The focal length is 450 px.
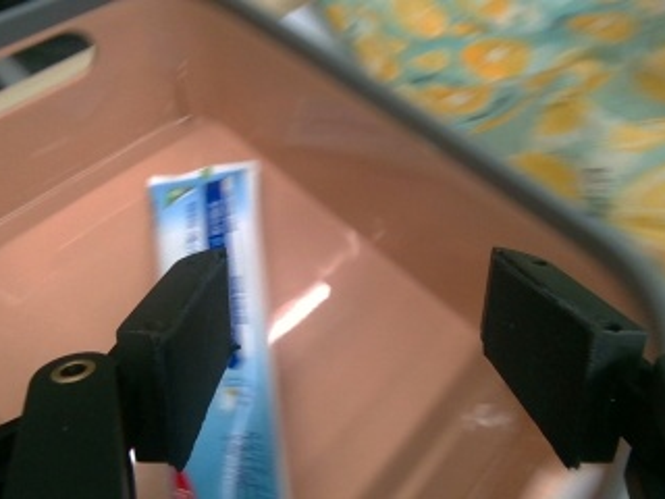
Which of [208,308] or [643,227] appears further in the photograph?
[643,227]

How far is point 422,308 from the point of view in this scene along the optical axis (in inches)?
8.64

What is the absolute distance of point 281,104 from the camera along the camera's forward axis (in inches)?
8.68

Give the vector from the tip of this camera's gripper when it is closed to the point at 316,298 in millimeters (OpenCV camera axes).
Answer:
(-14, 16, 106)

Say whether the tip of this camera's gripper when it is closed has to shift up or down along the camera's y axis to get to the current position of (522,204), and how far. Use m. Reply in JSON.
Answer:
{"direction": "up", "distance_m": 0.023}

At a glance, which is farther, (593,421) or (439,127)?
(439,127)

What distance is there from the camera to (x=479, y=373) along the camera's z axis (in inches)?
8.12

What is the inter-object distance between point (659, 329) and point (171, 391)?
132mm

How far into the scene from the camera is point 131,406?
66 mm

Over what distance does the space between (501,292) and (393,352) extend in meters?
0.12

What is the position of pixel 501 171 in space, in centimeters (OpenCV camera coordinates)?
(5.8, -2.7, 15.6)

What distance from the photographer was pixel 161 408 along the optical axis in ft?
0.22

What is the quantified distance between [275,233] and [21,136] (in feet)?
0.43

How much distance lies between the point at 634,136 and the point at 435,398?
21.8 centimetres

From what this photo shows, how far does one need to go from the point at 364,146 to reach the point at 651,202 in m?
0.18

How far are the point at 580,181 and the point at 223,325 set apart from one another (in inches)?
9.84

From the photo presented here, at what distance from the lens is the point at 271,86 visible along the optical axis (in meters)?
0.22

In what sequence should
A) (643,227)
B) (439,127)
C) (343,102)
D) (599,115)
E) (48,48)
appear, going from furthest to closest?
(599,115), (643,227), (48,48), (343,102), (439,127)

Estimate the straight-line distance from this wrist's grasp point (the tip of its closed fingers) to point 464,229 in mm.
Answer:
85

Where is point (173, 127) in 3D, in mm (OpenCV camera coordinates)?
(-97, -74, 270)

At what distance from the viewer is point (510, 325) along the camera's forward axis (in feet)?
0.29

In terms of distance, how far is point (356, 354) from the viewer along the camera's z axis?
0.677 feet

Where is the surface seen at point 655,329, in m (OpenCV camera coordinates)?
(0.092, 0.023, 0.131)

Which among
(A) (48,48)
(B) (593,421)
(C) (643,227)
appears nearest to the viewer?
(B) (593,421)

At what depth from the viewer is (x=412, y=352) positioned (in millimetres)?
209

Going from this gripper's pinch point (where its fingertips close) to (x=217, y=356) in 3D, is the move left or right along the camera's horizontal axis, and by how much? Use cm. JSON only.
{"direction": "left", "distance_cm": 2.8}

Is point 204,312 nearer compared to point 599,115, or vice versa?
point 204,312
